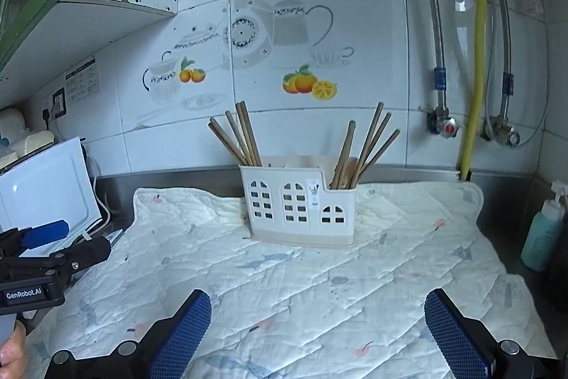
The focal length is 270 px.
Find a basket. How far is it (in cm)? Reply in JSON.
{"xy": [291, 202], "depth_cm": 44.0}
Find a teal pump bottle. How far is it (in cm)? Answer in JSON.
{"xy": [547, 225], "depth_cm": 33.2}
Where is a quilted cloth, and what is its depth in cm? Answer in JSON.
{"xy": [317, 376], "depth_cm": 24.7}
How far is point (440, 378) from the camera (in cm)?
22.7
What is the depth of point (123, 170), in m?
0.583
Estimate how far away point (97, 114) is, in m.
0.511
